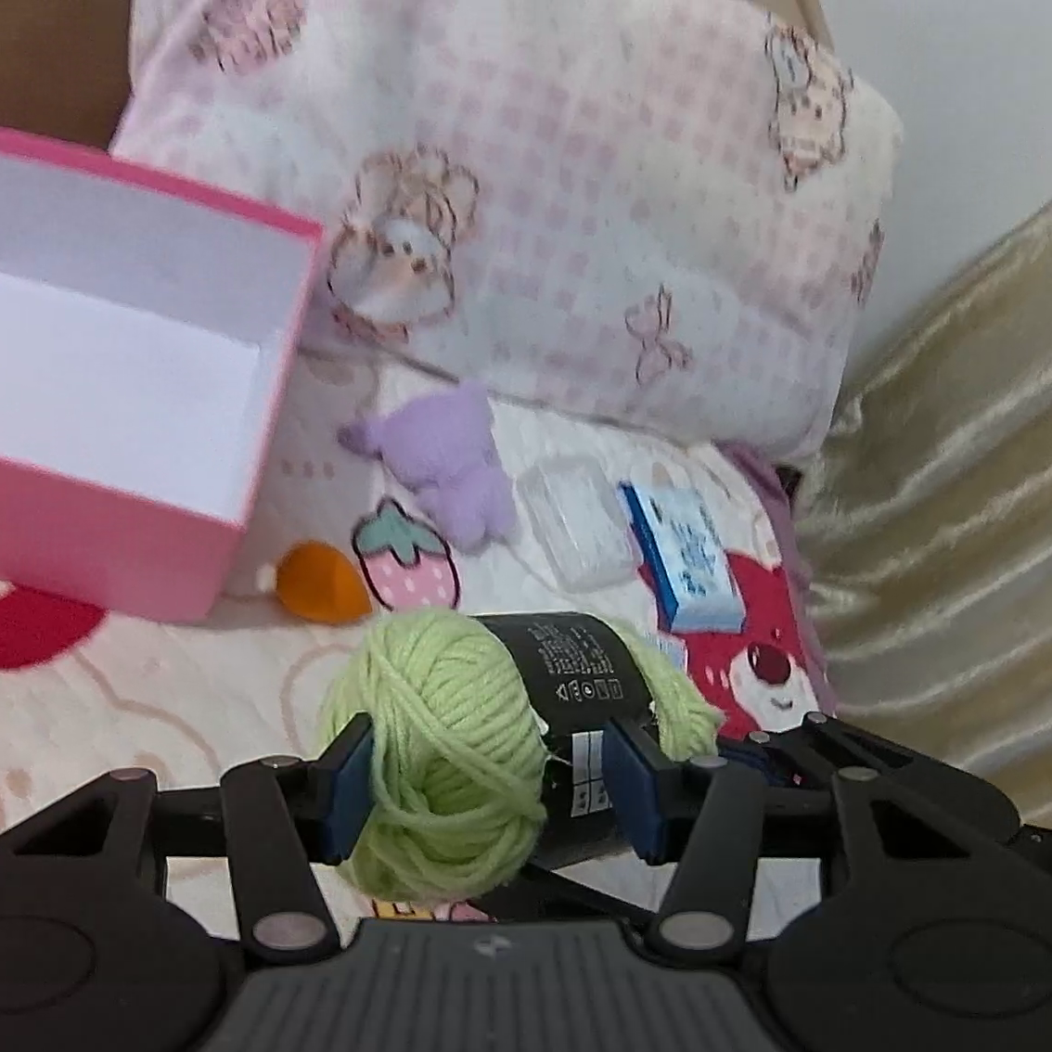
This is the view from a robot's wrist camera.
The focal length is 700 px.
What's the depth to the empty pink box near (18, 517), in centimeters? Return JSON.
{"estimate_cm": 23.1}
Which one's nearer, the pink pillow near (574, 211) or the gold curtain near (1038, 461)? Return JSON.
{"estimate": "pink pillow"}
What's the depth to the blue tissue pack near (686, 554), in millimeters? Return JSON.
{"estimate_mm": 503}
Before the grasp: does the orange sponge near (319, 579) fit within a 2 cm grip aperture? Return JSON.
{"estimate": false}
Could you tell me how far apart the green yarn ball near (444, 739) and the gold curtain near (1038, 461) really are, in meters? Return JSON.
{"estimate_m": 0.880}
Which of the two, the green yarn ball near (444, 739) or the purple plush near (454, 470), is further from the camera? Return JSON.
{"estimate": "purple plush"}
